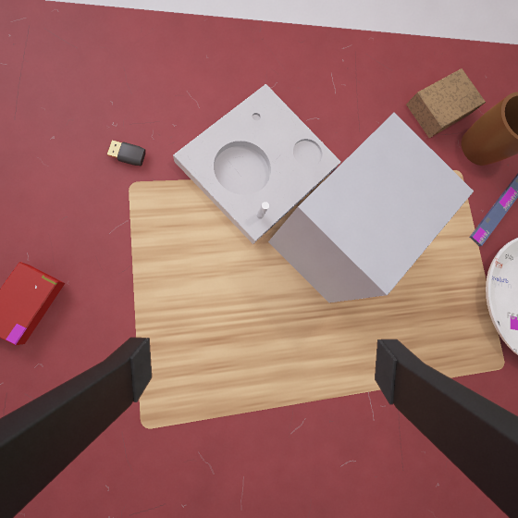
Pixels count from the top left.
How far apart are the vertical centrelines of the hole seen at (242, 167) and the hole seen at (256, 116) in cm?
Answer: 5 cm
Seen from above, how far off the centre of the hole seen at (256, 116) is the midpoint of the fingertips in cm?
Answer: 21 cm
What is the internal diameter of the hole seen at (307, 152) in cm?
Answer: 3 cm
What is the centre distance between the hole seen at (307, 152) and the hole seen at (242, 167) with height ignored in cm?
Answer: 7 cm
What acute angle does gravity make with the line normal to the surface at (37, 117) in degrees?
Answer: 0 deg
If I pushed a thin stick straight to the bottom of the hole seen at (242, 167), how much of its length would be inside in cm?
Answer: 1 cm
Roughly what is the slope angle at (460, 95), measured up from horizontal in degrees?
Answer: 0 deg
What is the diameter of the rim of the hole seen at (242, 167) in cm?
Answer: 5 cm
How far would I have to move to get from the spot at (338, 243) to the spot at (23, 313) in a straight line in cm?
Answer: 24 cm
